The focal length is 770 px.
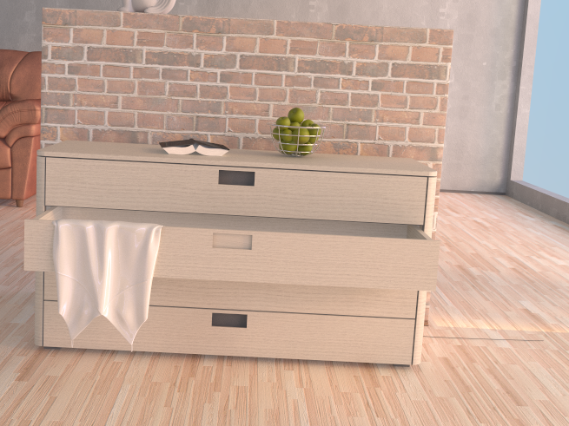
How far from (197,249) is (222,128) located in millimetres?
724

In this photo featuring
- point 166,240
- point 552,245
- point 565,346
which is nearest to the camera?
point 166,240

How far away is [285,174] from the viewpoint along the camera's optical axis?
226 cm

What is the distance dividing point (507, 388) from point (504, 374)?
0.11m

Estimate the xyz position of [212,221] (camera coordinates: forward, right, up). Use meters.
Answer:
(2.41, -0.23, -0.03)

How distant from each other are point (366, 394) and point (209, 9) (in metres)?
4.58

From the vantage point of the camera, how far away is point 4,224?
412 centimetres

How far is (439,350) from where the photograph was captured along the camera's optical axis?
101 inches

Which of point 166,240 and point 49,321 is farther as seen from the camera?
point 49,321

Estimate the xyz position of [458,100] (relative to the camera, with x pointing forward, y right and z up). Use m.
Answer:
(6.35, 1.42, 0.93)

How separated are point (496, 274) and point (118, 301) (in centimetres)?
216

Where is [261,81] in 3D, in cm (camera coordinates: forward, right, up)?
(265, -8, 45)

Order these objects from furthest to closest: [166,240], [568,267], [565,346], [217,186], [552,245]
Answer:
[552,245] → [568,267] → [565,346] → [217,186] → [166,240]

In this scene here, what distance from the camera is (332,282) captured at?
2099mm

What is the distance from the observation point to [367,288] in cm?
232

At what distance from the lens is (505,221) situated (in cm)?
518

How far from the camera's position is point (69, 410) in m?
1.94

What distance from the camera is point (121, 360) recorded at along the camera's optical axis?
2.30m

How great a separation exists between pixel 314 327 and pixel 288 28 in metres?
1.02

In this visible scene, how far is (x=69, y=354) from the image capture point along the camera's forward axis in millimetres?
2318

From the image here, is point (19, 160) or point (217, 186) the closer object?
point (217, 186)

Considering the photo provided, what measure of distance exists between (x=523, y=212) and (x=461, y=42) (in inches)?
60.5

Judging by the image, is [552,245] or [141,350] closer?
[141,350]
